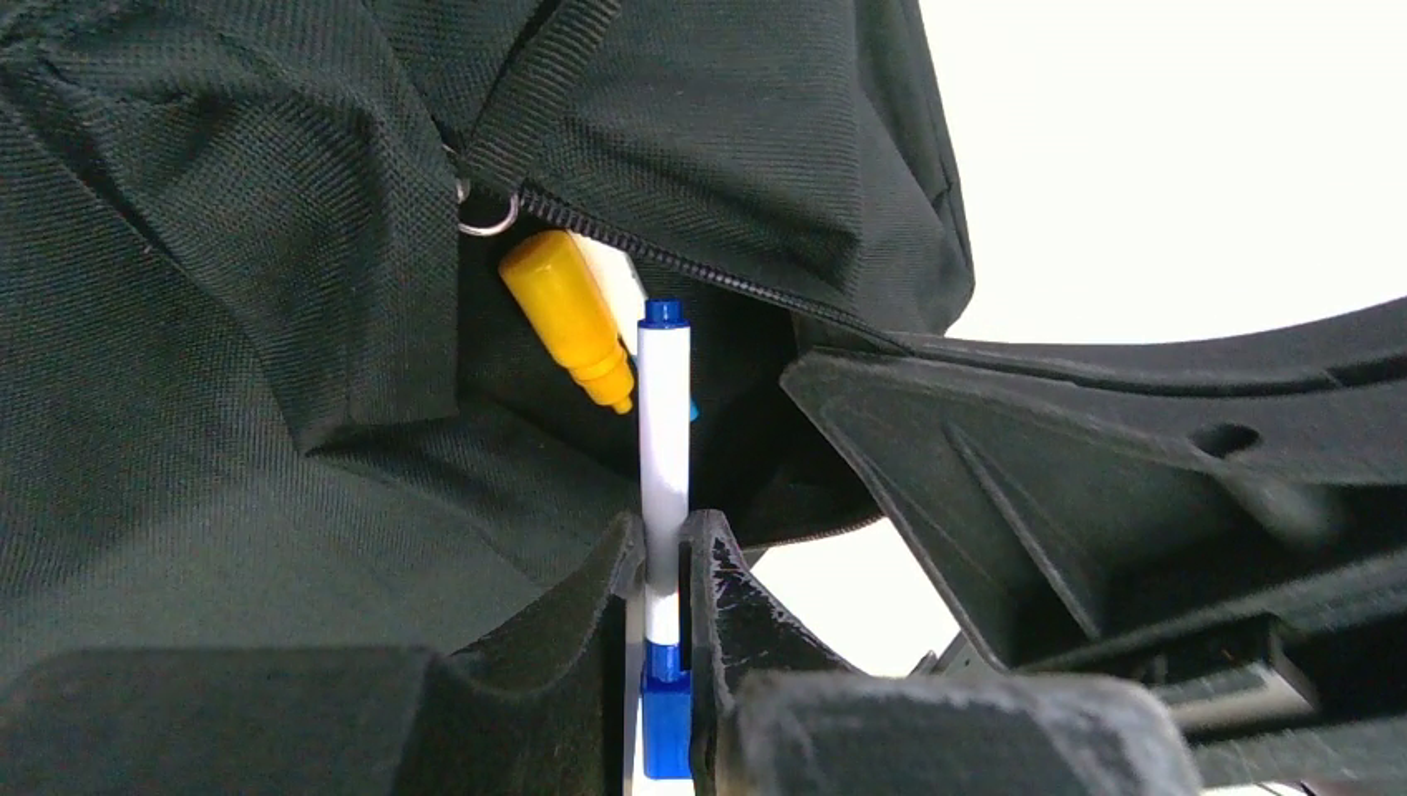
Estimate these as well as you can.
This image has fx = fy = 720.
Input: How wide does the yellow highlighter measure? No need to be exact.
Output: 0.02 metres.
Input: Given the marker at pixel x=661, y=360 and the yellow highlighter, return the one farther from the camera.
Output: The yellow highlighter.
